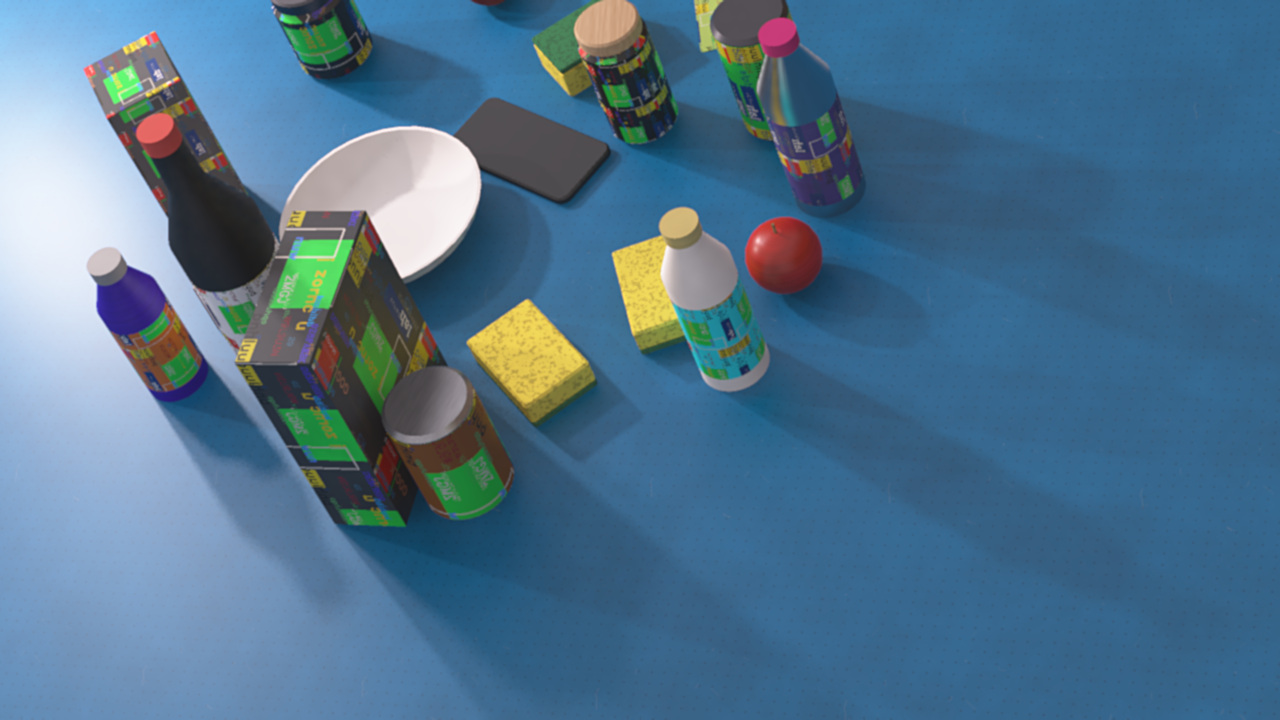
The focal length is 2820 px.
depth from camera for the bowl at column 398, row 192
2.44 meters

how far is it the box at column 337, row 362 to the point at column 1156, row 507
0.61 meters

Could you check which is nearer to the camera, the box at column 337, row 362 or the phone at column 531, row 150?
The box

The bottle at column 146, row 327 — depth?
2.30 meters

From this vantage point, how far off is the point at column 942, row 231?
2.25 meters

